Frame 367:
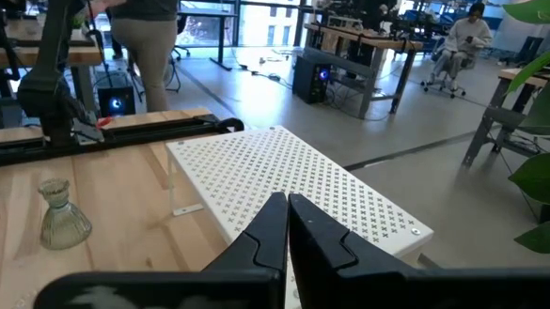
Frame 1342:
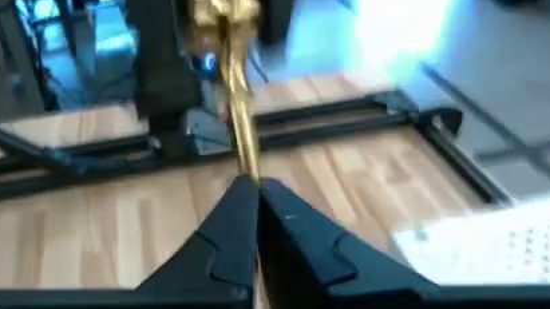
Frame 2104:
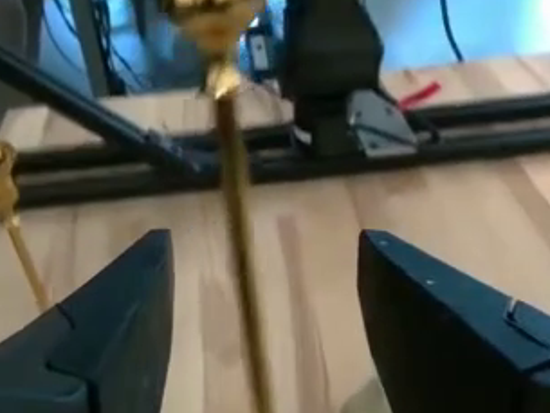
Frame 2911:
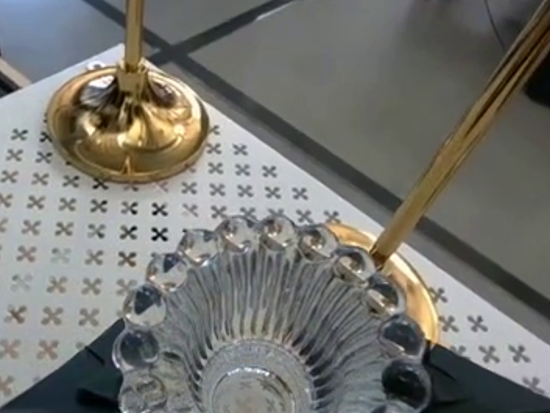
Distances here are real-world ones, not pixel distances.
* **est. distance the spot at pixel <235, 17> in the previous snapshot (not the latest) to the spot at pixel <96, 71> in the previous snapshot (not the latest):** 1.58 metres.
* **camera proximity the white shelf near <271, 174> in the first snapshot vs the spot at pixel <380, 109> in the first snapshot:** The white shelf near <271, 174> in the first snapshot.
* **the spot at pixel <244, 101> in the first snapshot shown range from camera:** 3.52 metres.
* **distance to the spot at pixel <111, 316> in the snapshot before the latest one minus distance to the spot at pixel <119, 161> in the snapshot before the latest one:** -0.51 metres.
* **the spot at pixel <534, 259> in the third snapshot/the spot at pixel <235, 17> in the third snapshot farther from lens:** The spot at pixel <534, 259> in the third snapshot.
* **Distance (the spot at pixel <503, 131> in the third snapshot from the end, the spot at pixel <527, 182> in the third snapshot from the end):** 0.33 metres.
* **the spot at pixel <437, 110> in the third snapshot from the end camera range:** 0.66 metres.
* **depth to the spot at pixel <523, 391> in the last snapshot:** 0.07 metres.
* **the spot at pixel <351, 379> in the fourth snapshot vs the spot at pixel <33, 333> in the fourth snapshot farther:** The spot at pixel <33, 333> in the fourth snapshot.
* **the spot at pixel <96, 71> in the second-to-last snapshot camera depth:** 1.57 metres.
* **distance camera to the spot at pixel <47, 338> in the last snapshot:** 0.14 metres.
